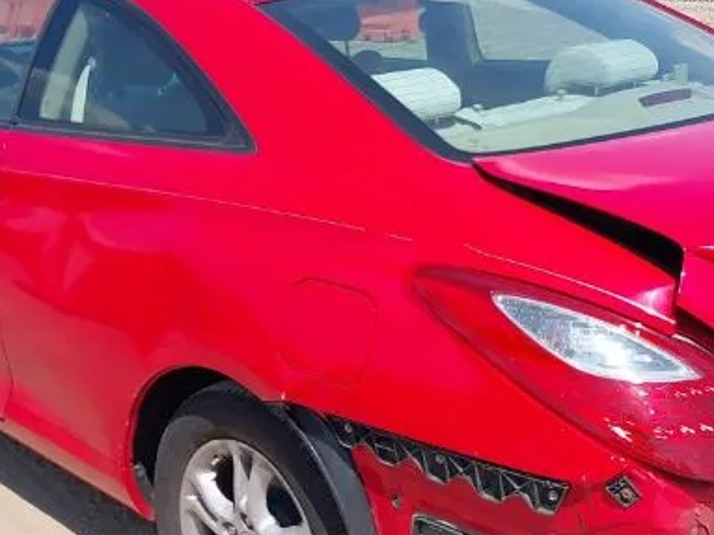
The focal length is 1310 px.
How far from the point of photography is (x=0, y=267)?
134 inches

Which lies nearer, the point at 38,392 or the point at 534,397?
the point at 534,397

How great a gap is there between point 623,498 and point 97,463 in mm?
1538

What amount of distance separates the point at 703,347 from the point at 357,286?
65 centimetres

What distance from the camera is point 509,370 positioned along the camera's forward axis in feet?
7.46

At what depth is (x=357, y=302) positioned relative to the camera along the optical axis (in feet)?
8.16

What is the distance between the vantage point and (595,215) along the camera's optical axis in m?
2.35

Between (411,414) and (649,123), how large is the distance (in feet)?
3.17

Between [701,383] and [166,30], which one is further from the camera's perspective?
[166,30]

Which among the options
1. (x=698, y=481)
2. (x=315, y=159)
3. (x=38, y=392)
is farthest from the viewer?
(x=38, y=392)

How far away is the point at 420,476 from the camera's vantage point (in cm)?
245

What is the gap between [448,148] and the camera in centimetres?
261

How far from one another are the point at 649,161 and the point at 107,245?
1254 millimetres

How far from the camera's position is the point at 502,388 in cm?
229

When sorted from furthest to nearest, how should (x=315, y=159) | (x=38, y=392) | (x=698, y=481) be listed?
(x=38, y=392) → (x=315, y=159) → (x=698, y=481)

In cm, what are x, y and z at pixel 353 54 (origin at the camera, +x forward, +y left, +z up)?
(293, 1, 47)

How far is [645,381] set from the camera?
220cm

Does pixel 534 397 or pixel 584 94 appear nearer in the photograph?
pixel 534 397

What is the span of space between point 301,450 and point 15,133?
1321 millimetres

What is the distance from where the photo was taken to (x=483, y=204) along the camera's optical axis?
95.8 inches

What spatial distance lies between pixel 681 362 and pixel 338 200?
0.75 m

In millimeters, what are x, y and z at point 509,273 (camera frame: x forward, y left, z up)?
(2320, -270, -10)

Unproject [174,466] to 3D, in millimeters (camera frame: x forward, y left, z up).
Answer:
(3025, 423, -462)
